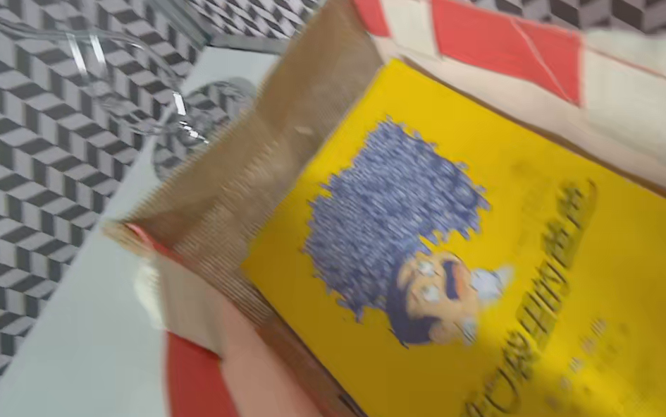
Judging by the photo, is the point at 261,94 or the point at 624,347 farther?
the point at 261,94

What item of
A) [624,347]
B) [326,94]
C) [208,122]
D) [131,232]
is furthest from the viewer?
[208,122]

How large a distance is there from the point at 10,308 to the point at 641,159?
724 millimetres

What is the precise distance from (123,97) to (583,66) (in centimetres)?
65.7

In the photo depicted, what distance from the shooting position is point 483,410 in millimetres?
192

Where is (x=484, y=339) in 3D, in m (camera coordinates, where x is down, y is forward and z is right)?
(0.053, 0.199, 0.067)

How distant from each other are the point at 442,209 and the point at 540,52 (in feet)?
0.268

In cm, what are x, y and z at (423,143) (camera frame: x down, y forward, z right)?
(-3.1, 24.0, 4.9)

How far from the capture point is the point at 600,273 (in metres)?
0.183

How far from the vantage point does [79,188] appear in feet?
2.231

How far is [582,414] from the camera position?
0.173 metres

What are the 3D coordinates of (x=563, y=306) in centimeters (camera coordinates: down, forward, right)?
(3.8, 18.7, 9.6)

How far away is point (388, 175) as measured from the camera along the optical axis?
24.5 cm

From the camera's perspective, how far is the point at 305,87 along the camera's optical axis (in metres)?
0.260

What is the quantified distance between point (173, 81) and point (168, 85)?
0.62 inches

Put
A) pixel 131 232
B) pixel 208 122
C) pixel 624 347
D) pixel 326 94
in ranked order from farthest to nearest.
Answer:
pixel 208 122 > pixel 326 94 > pixel 131 232 > pixel 624 347

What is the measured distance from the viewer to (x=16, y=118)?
1.997 ft

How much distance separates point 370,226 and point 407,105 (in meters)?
0.065

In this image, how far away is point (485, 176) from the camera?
22.0 centimetres

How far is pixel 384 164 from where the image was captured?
0.248 meters

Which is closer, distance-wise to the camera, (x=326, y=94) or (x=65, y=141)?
(x=326, y=94)

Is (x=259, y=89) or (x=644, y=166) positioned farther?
(x=259, y=89)

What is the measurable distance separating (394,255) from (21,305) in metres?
0.614
